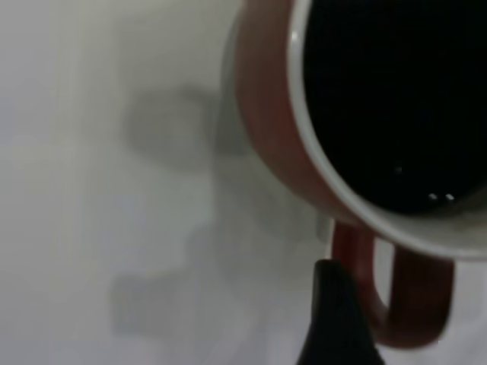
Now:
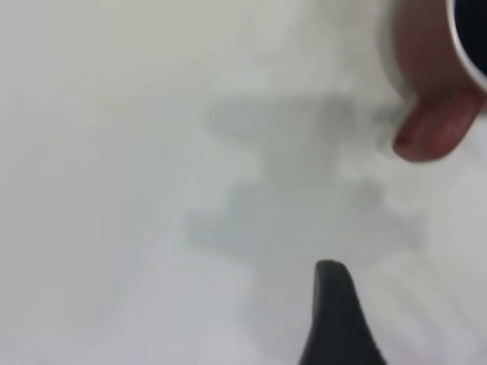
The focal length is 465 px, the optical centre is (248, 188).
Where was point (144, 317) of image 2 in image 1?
[77, 307]
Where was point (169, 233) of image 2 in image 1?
[66, 150]
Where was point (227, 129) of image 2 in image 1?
out of view
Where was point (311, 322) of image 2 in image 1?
on the gripper
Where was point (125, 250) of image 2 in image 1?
[1, 206]
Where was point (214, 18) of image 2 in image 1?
out of view
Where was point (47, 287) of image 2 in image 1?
out of view
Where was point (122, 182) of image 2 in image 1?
out of view
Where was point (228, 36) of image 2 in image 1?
out of view
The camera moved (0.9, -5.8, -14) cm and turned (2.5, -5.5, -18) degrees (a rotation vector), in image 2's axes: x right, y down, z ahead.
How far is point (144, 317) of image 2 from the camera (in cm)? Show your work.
Match in image 1: (77, 307)
Lens distortion: small
With the camera's turn undone = (77, 307) rotated by (-2.5, 5.5, 18) degrees = (94, 273)
Disparity in x = 94 - 144 = -50 px
Pixels from centre = 94 - 248 = -154 px
Depth = (focal length * move right - pixels from centre * move ahead) / disparity = (465 * 0.9 - (-154) * (-14)) / (-50) = (418.5 - 2156) / (-50) = -1737.5 / (-50) = 34.8 cm
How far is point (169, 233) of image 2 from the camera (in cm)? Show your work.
Match in image 1: (66, 150)
Lens distortion: small
With the camera's turn undone = (66, 150) rotated by (-2.5, 5.5, 18) degrees = (132, 125)
Disparity in y = 125 - 233 = -108 px
Pixels from centre = 125 - 188 = -63 px
Depth = (focal length * move down - pixels from centre * move ahead) / disparity = (465 * (-5.8) - (-63) * (-14)) / (-108) = (-2697 - 882) / (-108) = -3579 / (-108) = 33.1 cm
